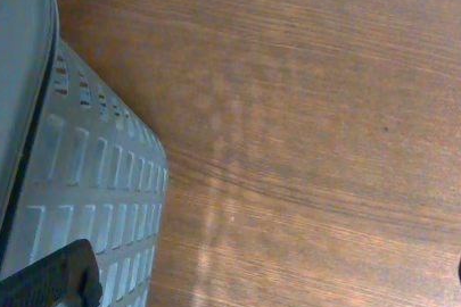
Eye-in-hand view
How far to the side of the end effector does the grey perforated plastic basket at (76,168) lie? -> 9.8 centimetres to the left
Determine the axial distance between the fingertips and the grey perforated plastic basket. -> Approximately 7.9 centimetres
